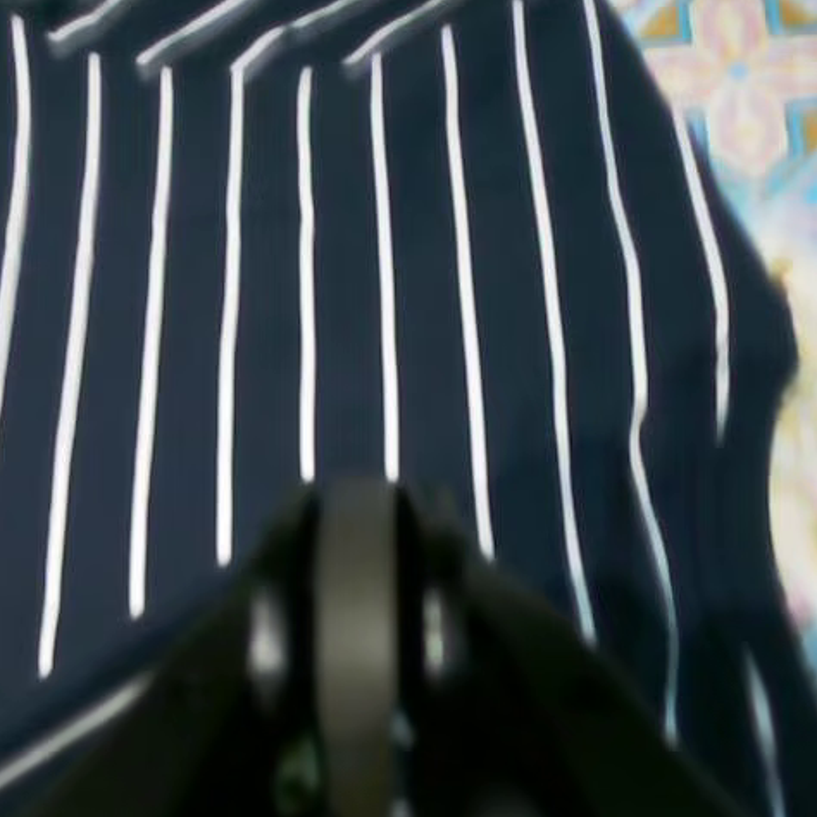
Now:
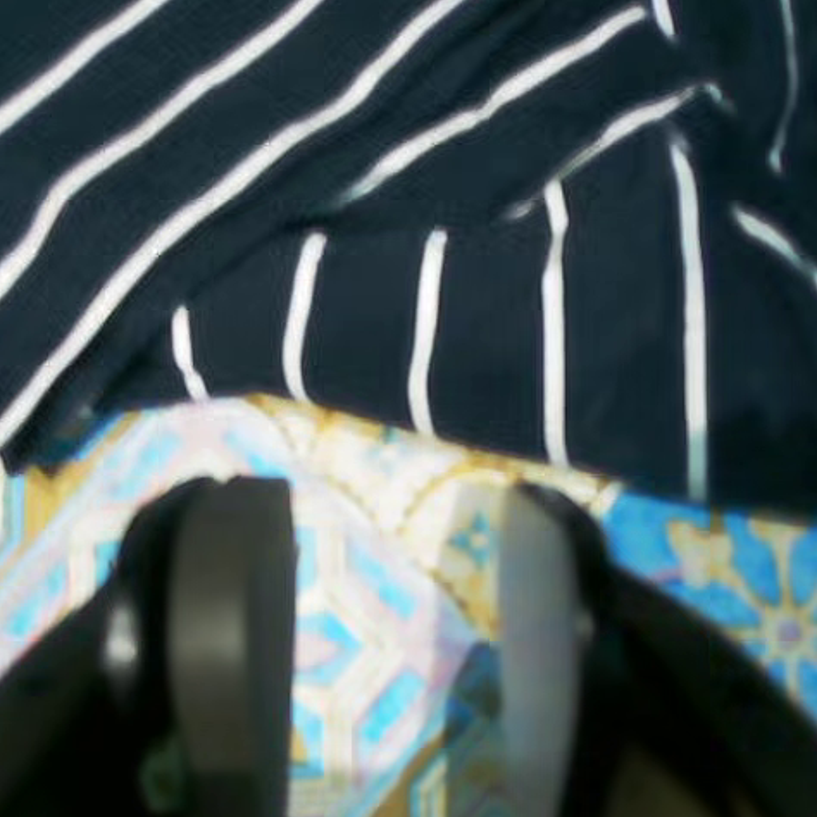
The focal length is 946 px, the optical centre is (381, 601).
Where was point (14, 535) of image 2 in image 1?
out of view
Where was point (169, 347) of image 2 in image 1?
out of view
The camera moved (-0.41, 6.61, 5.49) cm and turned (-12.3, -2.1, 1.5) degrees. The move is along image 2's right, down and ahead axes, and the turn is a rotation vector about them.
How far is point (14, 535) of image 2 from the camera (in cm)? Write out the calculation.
Match in image 1: out of view, so can't triangulate
Depth: about 21.5 cm
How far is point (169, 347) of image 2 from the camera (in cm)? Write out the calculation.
Match in image 1: out of view, so can't triangulate
Depth: about 21.2 cm
